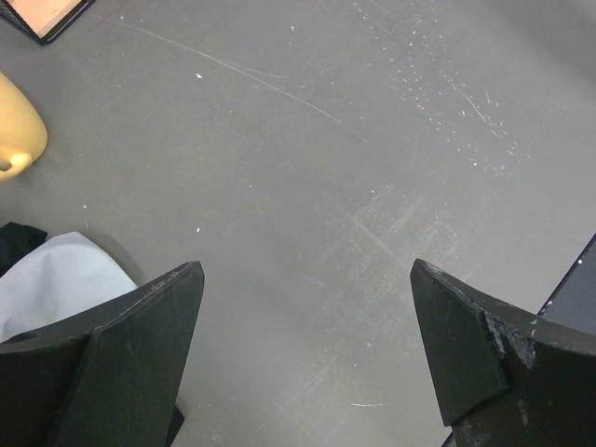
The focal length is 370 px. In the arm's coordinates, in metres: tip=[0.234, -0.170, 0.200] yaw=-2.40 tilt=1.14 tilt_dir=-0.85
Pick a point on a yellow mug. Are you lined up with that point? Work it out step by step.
Yellow mug: pixel (23, 134)
Where the gripper would land if lowered straight down: (297, 299)
Error right in the picture ≈ -0.233 m
Error up in the picture ≈ 0.132 m
Picture right, in the arm's axes = (cos(yaw), sin(yaw)) = (cos(-2.40), sin(-2.40)) = (-0.737, -0.675)
Picture up, in the arm's axes = (-sin(yaw), cos(yaw)) = (0.675, -0.737)
Move = error right × picture right + error up × picture up = -0.233 × (-0.737, -0.675) + 0.132 × (0.675, -0.737) = (0.261, 0.060) m
Target = tip + move = (0.234, -0.170) + (0.261, 0.060) = (0.495, -0.110) m
Length of the move = √(0.261² + 0.060²) = 0.268 m
Lined up (within 0.02 m)? 0.268 ≥ 0.02, so no
